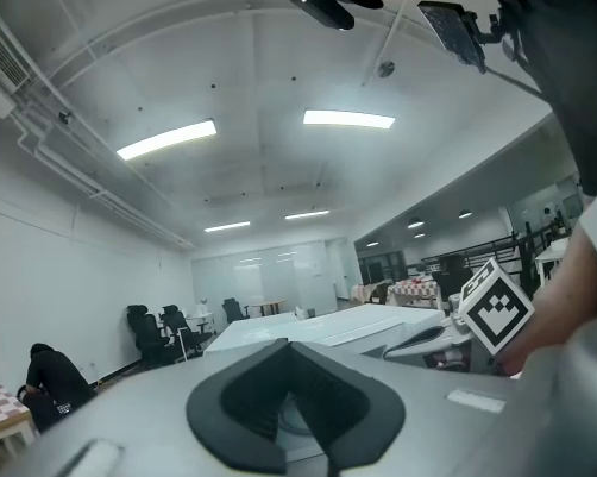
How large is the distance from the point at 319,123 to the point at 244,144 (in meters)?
1.783

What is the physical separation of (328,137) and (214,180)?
2.705 metres

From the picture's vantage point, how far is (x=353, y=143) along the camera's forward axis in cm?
362.2

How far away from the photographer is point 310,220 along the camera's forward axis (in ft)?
20.617

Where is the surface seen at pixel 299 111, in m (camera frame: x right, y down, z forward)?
(0.032, -2.119, 2.681)

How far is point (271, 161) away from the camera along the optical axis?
3791 millimetres

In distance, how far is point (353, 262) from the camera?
6218 mm

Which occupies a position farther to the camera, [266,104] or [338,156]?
[338,156]

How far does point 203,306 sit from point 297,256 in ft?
10.871

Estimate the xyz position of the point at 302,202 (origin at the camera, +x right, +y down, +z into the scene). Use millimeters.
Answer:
(142, -1197, 5968)

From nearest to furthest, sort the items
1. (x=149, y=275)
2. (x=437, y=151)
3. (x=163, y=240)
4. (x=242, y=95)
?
(x=242, y=95) → (x=437, y=151) → (x=149, y=275) → (x=163, y=240)

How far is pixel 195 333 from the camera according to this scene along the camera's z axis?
2862 millimetres

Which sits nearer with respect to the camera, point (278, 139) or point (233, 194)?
point (278, 139)

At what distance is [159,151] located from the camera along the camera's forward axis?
8.592 ft

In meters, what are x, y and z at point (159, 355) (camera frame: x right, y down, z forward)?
(-2.166, 1.801, 2.004)

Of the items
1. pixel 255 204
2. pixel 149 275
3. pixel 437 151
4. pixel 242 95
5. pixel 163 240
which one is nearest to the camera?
pixel 242 95

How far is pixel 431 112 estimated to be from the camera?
2.485 meters

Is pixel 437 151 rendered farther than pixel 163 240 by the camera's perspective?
No

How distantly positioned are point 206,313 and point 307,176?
13.523ft

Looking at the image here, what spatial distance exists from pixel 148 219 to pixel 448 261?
15.534ft

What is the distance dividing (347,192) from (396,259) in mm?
3002

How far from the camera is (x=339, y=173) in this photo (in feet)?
15.394

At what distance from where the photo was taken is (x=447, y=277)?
1.598 meters
